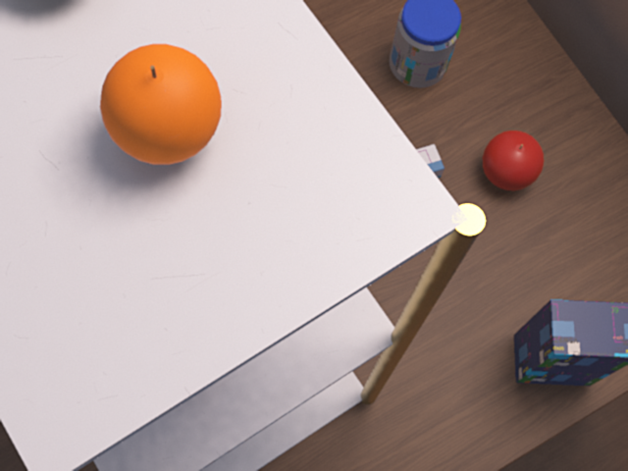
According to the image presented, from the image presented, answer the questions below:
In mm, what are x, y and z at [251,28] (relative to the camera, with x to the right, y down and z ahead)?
(-42, -138, 601)

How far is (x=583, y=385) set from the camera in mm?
1165

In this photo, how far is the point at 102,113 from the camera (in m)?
0.53

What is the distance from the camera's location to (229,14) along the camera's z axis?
23.78 inches

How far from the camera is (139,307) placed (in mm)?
532

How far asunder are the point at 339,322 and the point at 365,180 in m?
0.31

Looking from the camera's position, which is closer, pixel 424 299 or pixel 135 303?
pixel 135 303

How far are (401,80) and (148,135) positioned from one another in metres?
0.84

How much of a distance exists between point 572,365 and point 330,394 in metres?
0.30

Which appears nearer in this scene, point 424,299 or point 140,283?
point 140,283

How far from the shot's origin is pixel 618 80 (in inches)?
52.58

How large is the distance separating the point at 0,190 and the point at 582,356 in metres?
0.70

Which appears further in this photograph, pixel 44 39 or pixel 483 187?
pixel 483 187

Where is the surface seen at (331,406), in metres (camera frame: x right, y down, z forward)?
(0.022, 0.217, 1.137)

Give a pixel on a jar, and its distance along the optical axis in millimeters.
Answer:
[425, 41], 1198 millimeters

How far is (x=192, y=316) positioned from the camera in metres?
0.53

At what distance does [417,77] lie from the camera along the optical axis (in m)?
1.28

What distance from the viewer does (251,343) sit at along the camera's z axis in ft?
1.73
